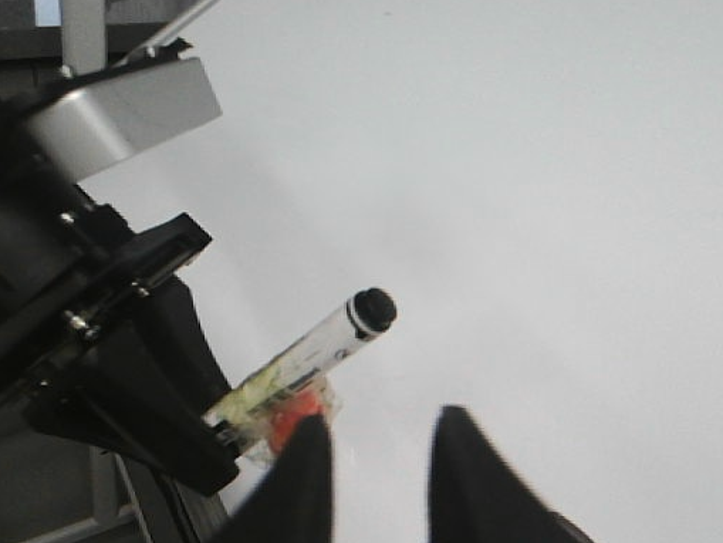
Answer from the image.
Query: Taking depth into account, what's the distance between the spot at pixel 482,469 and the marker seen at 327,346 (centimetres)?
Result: Somewhere around 15.2 centimetres.
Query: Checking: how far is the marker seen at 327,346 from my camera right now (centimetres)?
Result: That's 24.0 centimetres.
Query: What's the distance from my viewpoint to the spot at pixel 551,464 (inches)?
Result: Depth: 13.9 inches.
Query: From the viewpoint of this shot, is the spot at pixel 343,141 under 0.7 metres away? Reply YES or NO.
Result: YES
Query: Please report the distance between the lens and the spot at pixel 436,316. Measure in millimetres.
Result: The camera is 414 millimetres from the spot at pixel 436,316.
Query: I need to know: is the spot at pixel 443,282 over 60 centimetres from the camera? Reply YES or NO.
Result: NO
